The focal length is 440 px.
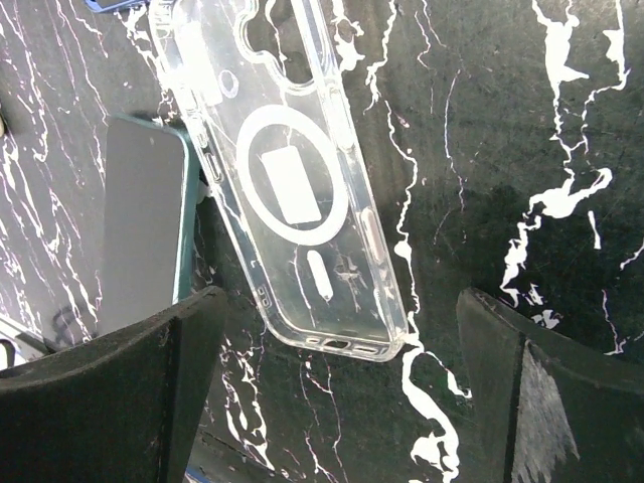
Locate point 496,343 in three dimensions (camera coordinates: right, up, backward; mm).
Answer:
(44, -26, -105)

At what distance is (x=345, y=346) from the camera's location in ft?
0.64

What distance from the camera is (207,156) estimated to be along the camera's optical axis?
0.21 m

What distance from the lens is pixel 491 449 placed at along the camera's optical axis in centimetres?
11.1

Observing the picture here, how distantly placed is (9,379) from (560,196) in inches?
5.16

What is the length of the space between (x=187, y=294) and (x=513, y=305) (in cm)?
18.2

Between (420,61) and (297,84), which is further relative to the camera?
(297,84)

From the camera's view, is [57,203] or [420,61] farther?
[57,203]

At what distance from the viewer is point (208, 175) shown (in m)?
0.21

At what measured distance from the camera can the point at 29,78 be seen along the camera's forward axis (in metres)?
0.29

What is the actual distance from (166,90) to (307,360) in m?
0.14

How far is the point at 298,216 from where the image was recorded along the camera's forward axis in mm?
184

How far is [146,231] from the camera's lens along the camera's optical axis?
25.2 cm

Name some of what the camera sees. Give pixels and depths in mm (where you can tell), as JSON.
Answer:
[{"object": "empty clear case", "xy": [288, 181]}, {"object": "phone", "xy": [143, 221], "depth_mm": 251}]

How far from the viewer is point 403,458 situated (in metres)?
0.20

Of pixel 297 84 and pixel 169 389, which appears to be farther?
pixel 297 84

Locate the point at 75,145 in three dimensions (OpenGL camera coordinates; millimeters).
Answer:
(-152, 60, -285)

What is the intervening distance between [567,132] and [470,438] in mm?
125
